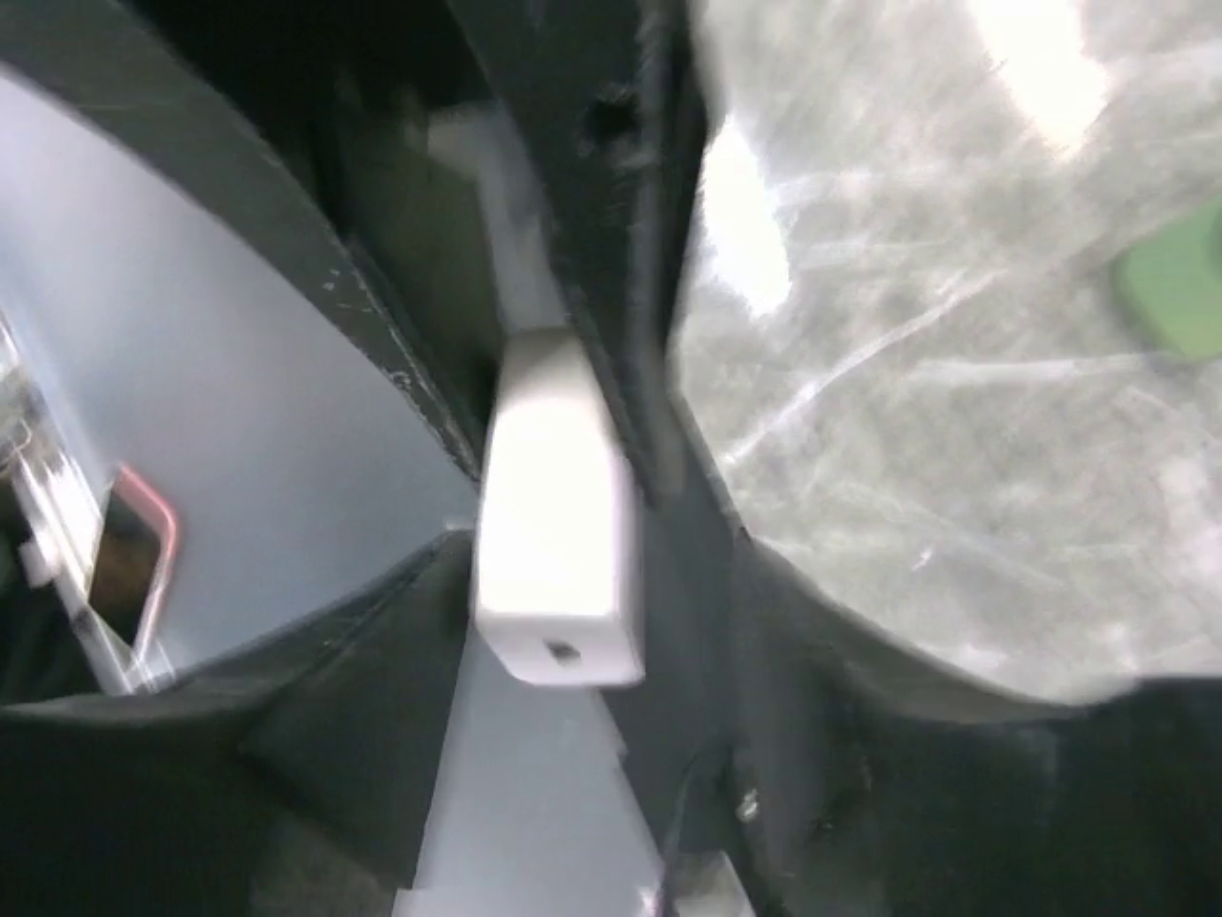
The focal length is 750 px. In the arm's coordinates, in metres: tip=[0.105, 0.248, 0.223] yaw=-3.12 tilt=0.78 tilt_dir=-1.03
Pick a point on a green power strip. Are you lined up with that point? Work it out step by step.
Green power strip: pixel (1169, 277)
Spot straight below the gripper: (598, 547)
Offset right in the picture ≈ 0.116 m
Offset up in the picture ≈ 0.054 m
Picture right, in the arm's axes = (cos(yaw), sin(yaw)) = (cos(-3.12), sin(-3.12)) = (-1.000, -0.022)
Picture up, in the arm's axes = (-sin(yaw), cos(yaw)) = (0.022, -1.000)
Move = offset right × picture right + offset up × picture up = 0.116 × (-1.000, -0.022) + 0.054 × (0.022, -1.000) = (-0.115, -0.057) m
New position = tip + move = (0.105, 0.248) + (-0.115, -0.057) = (-0.010, 0.191) m
Length of the move = √((-0.115)² + (-0.057)²) = 0.128 m
Lined up (within 0.02 m)? 0.128 ≥ 0.02, so no
